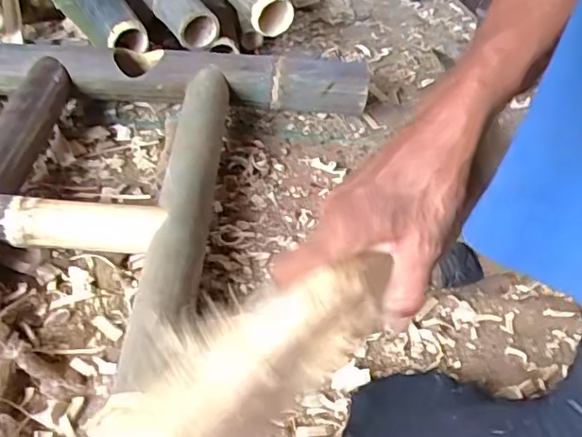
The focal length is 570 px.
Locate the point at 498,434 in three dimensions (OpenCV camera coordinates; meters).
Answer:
(0.154, 0.161, 0.433)

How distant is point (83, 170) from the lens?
713 millimetres

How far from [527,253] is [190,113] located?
1.541 feet

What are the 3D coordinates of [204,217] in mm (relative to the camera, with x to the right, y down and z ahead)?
(-93, -2, 608)

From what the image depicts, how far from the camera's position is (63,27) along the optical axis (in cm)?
96.0

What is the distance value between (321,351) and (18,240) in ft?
1.211

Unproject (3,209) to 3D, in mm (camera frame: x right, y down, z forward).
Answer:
(-292, -9, 563)

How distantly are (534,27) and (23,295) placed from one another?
0.505 metres

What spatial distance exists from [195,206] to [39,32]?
22.68 inches

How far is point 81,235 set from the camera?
22.57 inches

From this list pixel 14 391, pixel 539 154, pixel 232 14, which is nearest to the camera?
pixel 539 154

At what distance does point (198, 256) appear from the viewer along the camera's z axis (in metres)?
0.564

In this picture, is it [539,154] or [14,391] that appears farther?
[14,391]

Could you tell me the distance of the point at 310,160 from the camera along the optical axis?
2.497 feet

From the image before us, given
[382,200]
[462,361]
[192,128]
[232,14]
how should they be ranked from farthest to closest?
[232,14] → [192,128] → [462,361] → [382,200]

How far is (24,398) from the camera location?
49.5cm

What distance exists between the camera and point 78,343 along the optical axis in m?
0.539

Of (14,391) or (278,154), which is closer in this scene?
(14,391)

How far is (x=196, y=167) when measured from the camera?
0.649m

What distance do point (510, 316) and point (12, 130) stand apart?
0.583 m

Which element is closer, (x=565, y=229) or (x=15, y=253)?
(x=565, y=229)

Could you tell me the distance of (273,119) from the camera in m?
0.834

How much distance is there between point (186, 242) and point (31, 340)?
0.567 feet
